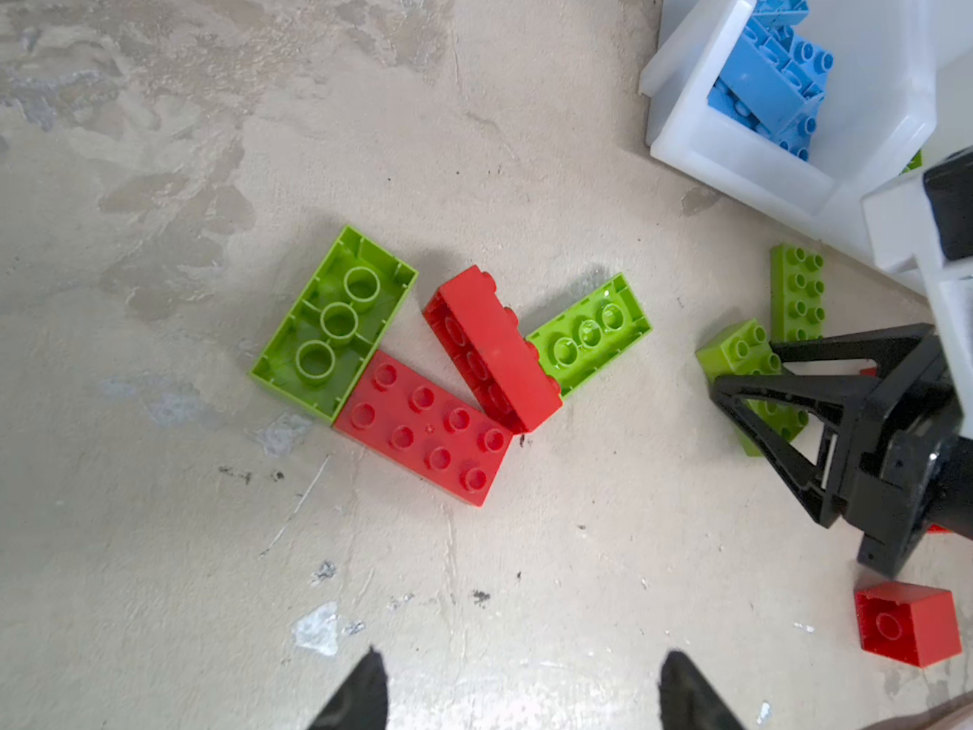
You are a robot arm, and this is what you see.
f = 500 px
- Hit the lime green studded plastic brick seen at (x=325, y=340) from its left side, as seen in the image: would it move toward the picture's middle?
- yes
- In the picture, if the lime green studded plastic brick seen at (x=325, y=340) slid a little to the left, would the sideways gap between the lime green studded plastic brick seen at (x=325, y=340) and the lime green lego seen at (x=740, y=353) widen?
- yes
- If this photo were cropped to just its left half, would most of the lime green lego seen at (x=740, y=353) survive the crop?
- no
